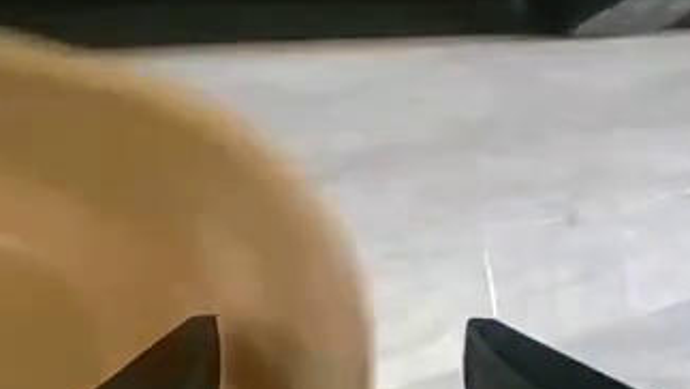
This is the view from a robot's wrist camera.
Question: i need the depth for the spot at pixel [541, 73]
In m, please. A rough figure will do.
Answer: It's roughly 0.23 m from the lens.

Question: What is the distance between the camera and the spot at pixel [443, 101] (m)? A rough figure will do.
Answer: About 0.21 m from the camera.

Question: how far away is the spot at pixel [430, 246] from the camera in this shot
In m, please. A rough figure will do.
Answer: The depth is 0.20 m.

Question: From where the camera sits, does the spot at pixel [575, 1] lie nearer than the spot at pixel [195, 33]? Write 1 for yes and 0 for no.
Answer: 0

Question: Report the depth value at the spot at pixel [127, 302]. In m, please. A rough figure will do.
Answer: 0.15 m.

Question: Depth estimate for the spot at pixel [447, 317], please. In m, please. A rough figure will do.
Answer: About 0.20 m from the camera.

Question: Distance between the spot at pixel [443, 101] and the spot at pixel [541, 73] please
In m, please. A rough figure will do.
Answer: My estimate is 0.04 m.

